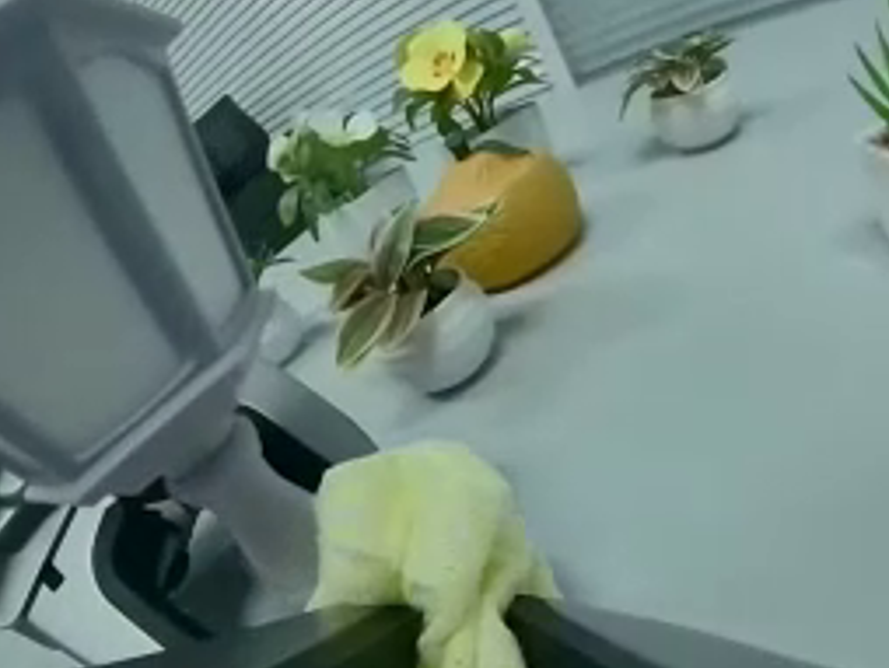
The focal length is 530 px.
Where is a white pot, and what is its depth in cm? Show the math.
Location: (449, 344)
Edges: (411, 384), (488, 303)
Apparent size = √((488 − 411)² + (384 − 303)²) = 112 px
Actual size ≈ 5.1 cm
Distance from the camera = focal length × actual size ÷ apparent size = 530 × 5.1 ÷ 112 = 24.1 cm
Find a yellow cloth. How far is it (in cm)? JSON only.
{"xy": [418, 526], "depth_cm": 10.4}
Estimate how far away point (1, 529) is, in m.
0.124
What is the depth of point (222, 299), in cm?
8.0
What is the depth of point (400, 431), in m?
0.247
